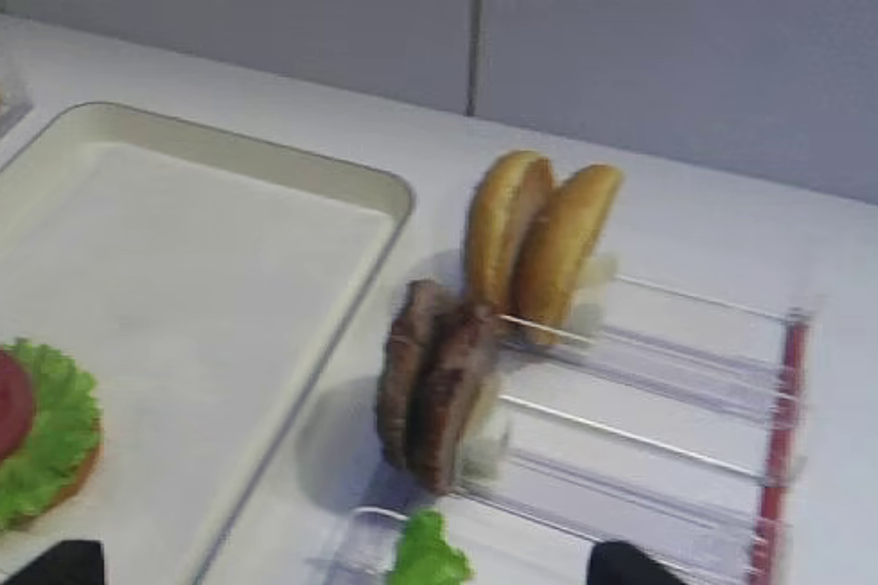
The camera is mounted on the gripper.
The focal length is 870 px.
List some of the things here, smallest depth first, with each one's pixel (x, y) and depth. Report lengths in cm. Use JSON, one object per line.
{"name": "brown burger patty", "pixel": [464, 357], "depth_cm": 36.5}
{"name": "brown burger patty", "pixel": [410, 343], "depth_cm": 36.5}

